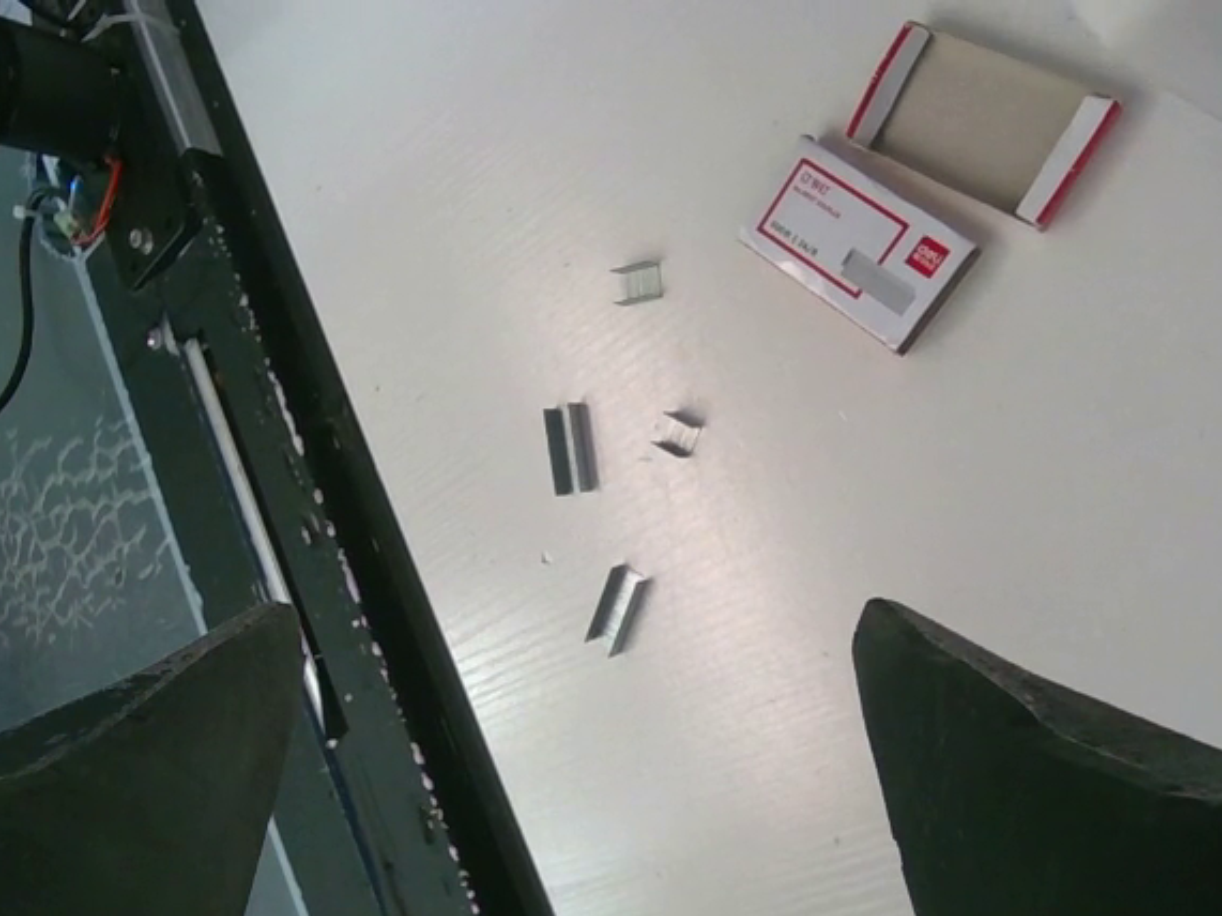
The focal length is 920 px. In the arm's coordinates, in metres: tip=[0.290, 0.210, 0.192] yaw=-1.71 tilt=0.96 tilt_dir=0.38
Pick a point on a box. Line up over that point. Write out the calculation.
Box: pixel (878, 257)
Going straight down, the gripper lands at: (903, 521)
Gap right in the picture ≈ -0.008 m
Gap up in the picture ≈ 0.083 m
Picture right, in the arm's axes = (cos(yaw), sin(yaw)) = (cos(-1.71), sin(-1.71)) = (-0.139, -0.990)
Picture up, in the arm's axes = (-sin(yaw), cos(yaw)) = (0.990, -0.139)
Move = gap right × picture right + gap up × picture up = -0.008 × (-0.139, -0.990) + 0.083 × (0.990, -0.139) = (0.083, -0.004) m
Target = tip + move = (0.290, 0.210) + (0.083, -0.004) = (0.373, 0.206) m
Length of the move = √(0.083² + (-0.004)²) = 0.083 m
Lined up already (within 0.02 m)? 0.083 ≥ 0.02, so no
